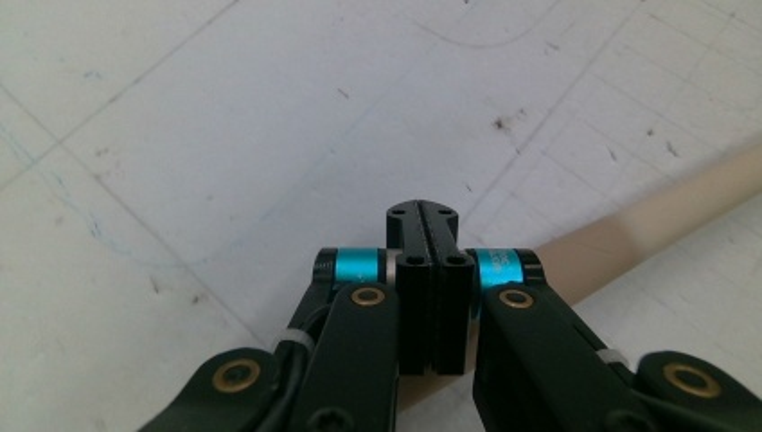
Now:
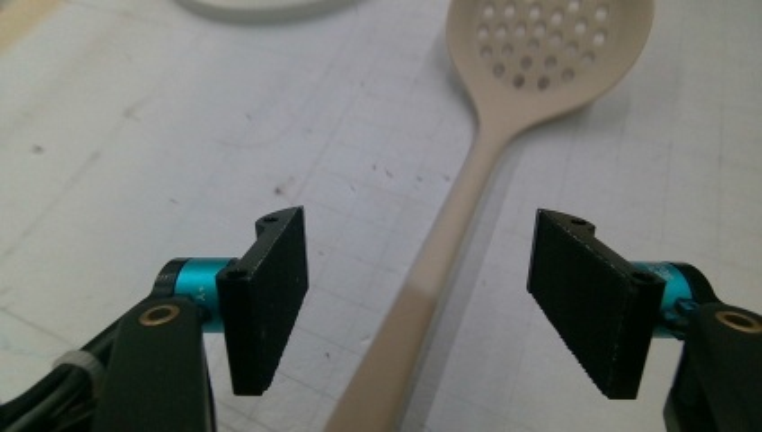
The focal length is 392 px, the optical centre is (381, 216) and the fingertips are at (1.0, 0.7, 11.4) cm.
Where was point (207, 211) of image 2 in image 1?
[391, 123]
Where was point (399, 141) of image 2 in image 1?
[694, 103]
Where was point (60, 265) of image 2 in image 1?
[178, 140]
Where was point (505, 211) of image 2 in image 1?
out of view
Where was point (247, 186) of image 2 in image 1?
[454, 103]
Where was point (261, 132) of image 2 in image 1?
[482, 28]
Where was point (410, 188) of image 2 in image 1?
[701, 179]
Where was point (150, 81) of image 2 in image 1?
out of view
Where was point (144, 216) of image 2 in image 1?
[301, 105]
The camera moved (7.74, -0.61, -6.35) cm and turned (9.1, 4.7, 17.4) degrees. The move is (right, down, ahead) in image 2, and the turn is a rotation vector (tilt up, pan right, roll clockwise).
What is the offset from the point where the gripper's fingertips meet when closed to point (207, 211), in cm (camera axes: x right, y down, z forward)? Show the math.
In image 1: (391, 123)
Lens distortion: small
Corrected for the turn = (391, 123) rotated by (-9.1, -4.7, -17.4) degrees = (341, 192)
Disparity in x = 341 - 207 = 134 px
Pixels from centre = 341 - 381 = -40 px
Depth = (focal length * move right - pixels from centre * move ahead) / disparity = (392 * 7.74 - (-40) * (-6.35)) / 134 = (3034.08 - 254) / 134 = 2780.08 / 134 = 20.7 cm
Right of the camera = (x - centre x) * depth / focal length = (207 - 381) * 20.7 / 392 = -9.2 cm
Down from the camera = (y - centre y) * depth / focal length = (211 - 216) * 20.7 / 392 = -0.3 cm
Offset = (right, down, depth) - fingertips = (-9.2, -0.3, 20.7) - (1.0, 0.7, 11.4) = (-10.2, -1.0, 9.3) cm
Between the fingers? no
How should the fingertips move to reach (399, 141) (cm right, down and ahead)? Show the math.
In image 1: (694, 103)
Lens distortion: small
Corrected for the turn = (694, 103) rotated by (-9.1, -4.7, -17.4) degrees = (599, 97)
Disparity in x = 599 - 399 = 200 px
Pixels from centre = 599 - 381 = 218 px
Depth = (focal length * move right - pixels from centre * move ahead) / disparity = (392 * 7.74 - 218 * (-6.35)) / 200 = (3034.08 - (-1384.3)) / 200 = 4418.38 / 200 = 22.1 cm
Right of the camera = (x - centre x) * depth / focal length = (399 - 381) * 22.1 / 392 = 1.0 cm
Down from the camera = (y - centre y) * depth / focal length = (141 - 216) * 22.1 / 392 = -4.2 cm
Offset = (right, down, depth) - fingertips = (1.0, -4.2, 22.1) - (1.0, 0.7, 11.4) = (0.0, -4.9, 10.7) cm
Between the fingers? no
